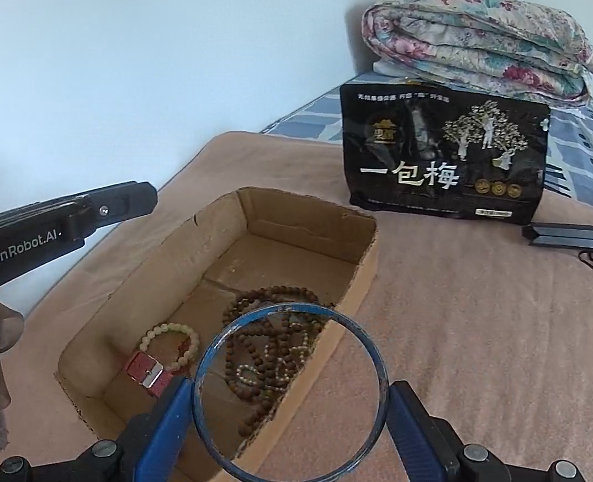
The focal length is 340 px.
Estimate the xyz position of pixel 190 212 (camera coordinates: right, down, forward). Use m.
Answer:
(-0.145, -0.042, 0.452)

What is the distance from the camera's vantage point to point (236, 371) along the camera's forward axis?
0.827 ft

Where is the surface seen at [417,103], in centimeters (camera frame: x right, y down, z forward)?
(12.6, -14.8, 32.3)

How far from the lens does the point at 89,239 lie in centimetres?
43.9

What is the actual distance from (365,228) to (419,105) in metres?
0.154

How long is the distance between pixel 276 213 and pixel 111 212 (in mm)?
216

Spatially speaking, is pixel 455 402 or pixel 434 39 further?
pixel 434 39

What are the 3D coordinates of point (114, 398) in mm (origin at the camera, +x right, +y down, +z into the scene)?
(-159, 131, 241)

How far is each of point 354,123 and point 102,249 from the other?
363mm

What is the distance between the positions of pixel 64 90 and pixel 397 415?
1.630 feet

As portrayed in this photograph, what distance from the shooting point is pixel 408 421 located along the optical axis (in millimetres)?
82

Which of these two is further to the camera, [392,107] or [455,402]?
[392,107]

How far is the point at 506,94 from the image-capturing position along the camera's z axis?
817 millimetres

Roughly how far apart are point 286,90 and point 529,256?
639 mm

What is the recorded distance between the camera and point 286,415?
0.654ft

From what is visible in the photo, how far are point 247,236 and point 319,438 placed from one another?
0.236m

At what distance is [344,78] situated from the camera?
3.196ft

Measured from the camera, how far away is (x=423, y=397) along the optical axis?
0.218 metres

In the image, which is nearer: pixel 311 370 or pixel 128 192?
pixel 128 192

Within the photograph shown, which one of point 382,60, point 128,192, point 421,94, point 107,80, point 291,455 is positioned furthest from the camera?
point 382,60

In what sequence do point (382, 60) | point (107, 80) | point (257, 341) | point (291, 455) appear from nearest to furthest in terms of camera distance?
point (291, 455), point (257, 341), point (107, 80), point (382, 60)

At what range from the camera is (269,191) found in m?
0.341

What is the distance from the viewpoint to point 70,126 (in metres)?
0.370
